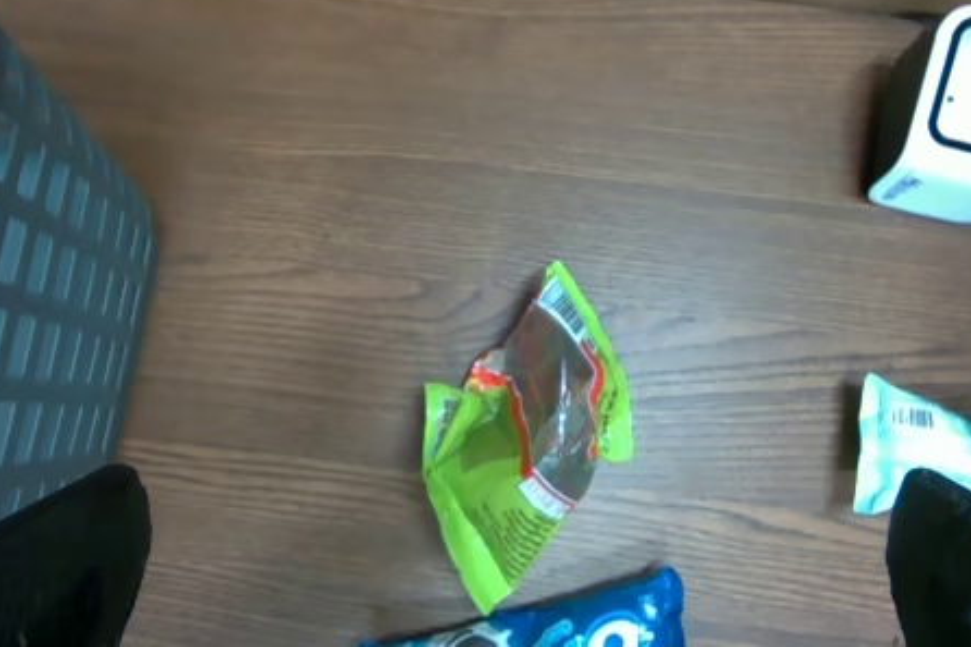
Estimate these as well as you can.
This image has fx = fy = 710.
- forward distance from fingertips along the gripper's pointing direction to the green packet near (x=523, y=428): 0.252 metres
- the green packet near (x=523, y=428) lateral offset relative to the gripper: 0.007 metres to the right
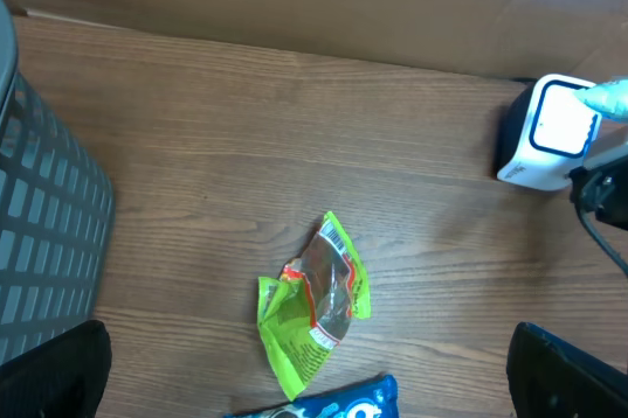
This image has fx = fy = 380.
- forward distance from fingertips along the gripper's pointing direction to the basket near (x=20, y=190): 0.175 metres
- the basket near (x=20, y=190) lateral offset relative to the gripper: 0.203 metres to the left
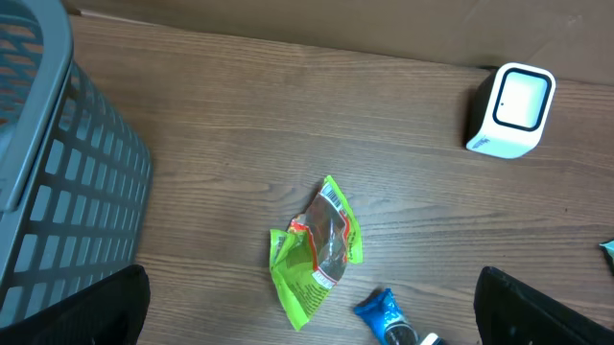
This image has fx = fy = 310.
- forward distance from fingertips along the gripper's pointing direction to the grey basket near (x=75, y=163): 0.179 metres
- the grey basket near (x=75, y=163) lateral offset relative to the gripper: 0.208 metres to the left
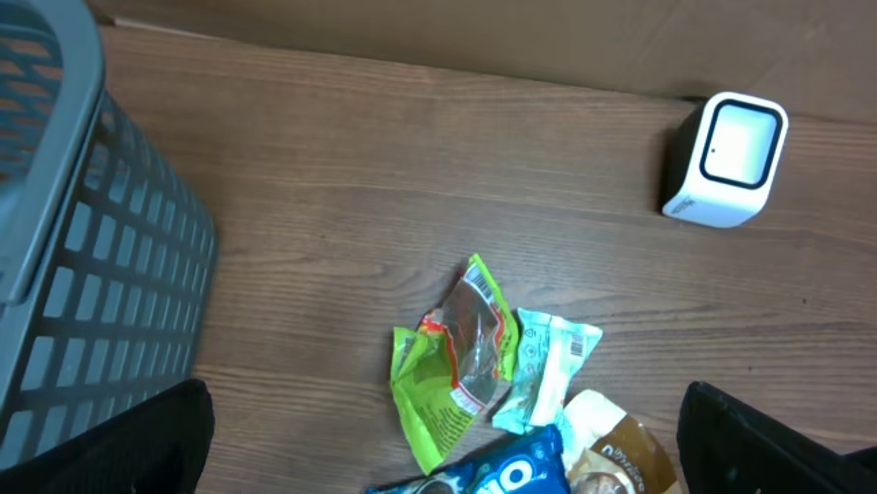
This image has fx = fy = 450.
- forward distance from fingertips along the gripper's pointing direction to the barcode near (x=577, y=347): 0.285 metres
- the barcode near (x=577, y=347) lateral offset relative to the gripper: 0.136 metres to the right
